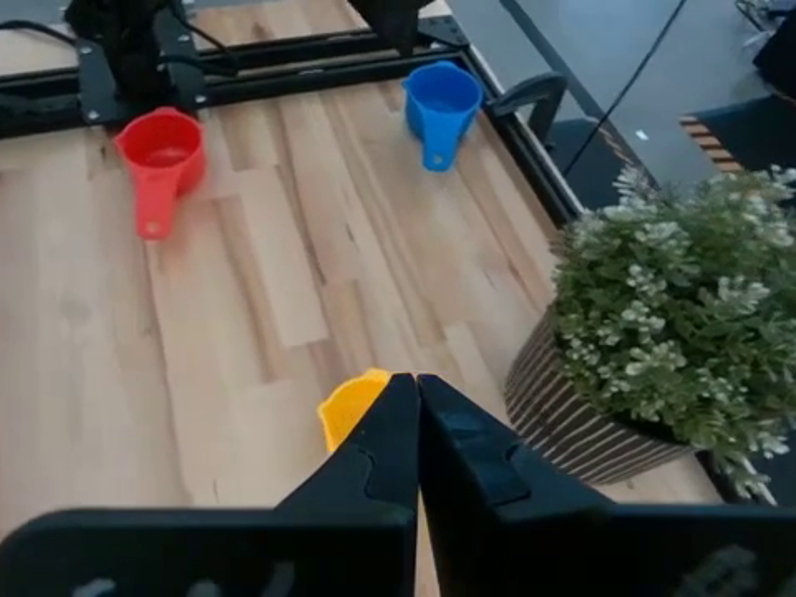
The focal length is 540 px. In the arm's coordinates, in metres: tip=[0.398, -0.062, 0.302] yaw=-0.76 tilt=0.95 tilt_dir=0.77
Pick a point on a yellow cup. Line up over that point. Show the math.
Yellow cup: pixel (342, 412)
Where the gripper would land: (357, 579)
Error right in the image: about -0.014 m
Error up in the image: about 0.108 m
Image right, in the arm's axes = (cos(yaw), sin(yaw)) = (cos(-0.76), sin(-0.76)) = (0.725, -0.689)
Image up, in the arm's axes = (-sin(yaw), cos(yaw)) = (0.689, 0.725)
Move = error right * image right + error up * image up = -0.014 * (0.725, -0.689) + 0.108 * (0.689, 0.725) = (0.064, 0.088) m
New position = tip + move = (0.398, -0.062) + (0.064, 0.088) = (0.462, 0.026) m
Distance to move = sqrt(0.064^2 + 0.088^2) = 0.109 m
Lined up to begin with (within 0.02 m)? 0.109 >= 0.02, so no
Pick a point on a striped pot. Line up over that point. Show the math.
Striped pot: pixel (596, 448)
Where the gripper would land: (357, 579)
Error right in the image: about 0.152 m
Error up in the image: about 0.070 m
Image right, in the arm's axes = (cos(yaw), sin(yaw)) = (cos(-0.76), sin(-0.76)) = (0.725, -0.689)
Image up, in the arm's axes = (-sin(yaw), cos(yaw)) = (0.689, 0.725)
Move = error right * image right + error up * image up = 0.152 * (0.725, -0.689) + 0.070 * (0.689, 0.725) = (0.158, -0.054) m
New position = tip + move = (0.398, -0.062) + (0.158, -0.054) = (0.556, -0.116) m
Distance to move = sqrt(0.158^2 + (-0.054)^2) = 0.167 m
Lined up to begin with (within 0.02 m)? 0.167 >= 0.02, so no
